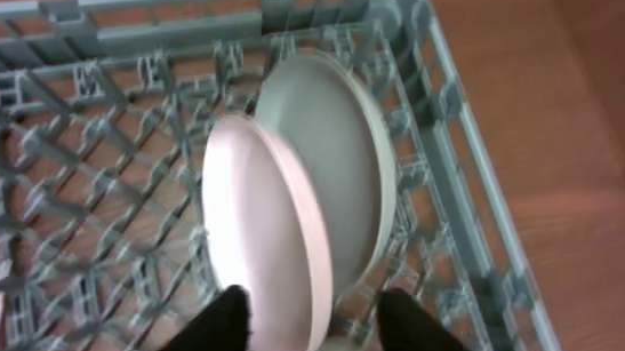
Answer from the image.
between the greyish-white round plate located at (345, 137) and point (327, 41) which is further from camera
Point (327, 41).
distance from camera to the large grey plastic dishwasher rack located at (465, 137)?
35.2 cm.
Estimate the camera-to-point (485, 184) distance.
34.0 cm.
